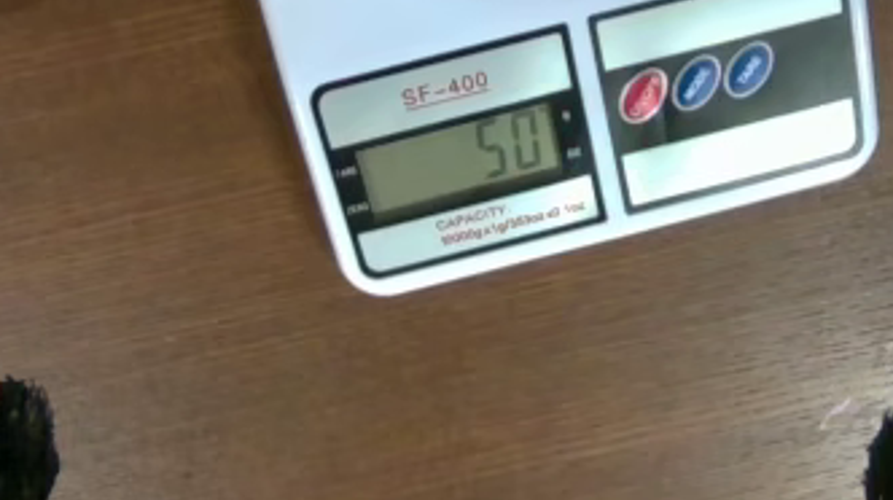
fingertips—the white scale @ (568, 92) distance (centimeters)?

approx 14.3 cm

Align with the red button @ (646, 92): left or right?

Right.

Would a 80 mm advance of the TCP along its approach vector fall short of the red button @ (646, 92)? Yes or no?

yes

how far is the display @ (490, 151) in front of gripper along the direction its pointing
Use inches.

5.3 in ahead.

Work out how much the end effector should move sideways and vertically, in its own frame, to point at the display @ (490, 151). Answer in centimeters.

The gripper should go 0.4 cm right and 3.3 cm down.

